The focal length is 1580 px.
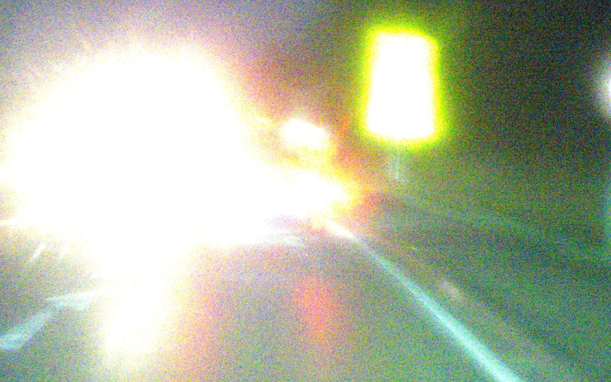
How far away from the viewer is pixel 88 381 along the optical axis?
10222 millimetres

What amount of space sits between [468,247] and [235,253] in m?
37.7

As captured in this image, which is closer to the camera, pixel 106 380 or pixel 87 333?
pixel 106 380

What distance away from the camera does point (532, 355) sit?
439 inches

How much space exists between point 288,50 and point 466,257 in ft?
31.7

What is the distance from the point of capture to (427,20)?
5626 cm

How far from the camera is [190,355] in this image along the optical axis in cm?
1131

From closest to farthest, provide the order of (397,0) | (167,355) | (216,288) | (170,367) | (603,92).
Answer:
(170,367) < (167,355) < (216,288) < (603,92) < (397,0)

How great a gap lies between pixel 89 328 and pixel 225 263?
619cm

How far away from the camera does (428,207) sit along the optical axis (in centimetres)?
5641

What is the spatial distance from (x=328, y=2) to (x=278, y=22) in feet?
6.28

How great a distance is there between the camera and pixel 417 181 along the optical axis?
5646 centimetres

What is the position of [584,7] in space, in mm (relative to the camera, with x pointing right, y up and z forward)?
(3939, 2577, 22373)

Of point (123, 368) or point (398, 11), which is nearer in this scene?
point (123, 368)

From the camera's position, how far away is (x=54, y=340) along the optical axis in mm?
12131

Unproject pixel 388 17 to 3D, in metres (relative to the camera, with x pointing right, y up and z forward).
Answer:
(2.96, 6.14, 56.22)

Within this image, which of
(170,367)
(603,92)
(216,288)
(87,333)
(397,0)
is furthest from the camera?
(397,0)

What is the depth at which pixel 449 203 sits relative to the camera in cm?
5658

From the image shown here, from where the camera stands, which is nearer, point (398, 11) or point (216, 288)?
point (216, 288)

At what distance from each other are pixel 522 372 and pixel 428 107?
46023 mm

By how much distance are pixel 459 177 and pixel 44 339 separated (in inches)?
1745

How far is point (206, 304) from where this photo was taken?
19.0 meters

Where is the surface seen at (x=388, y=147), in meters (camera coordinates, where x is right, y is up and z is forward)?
(2.95, 1.54, 56.40)
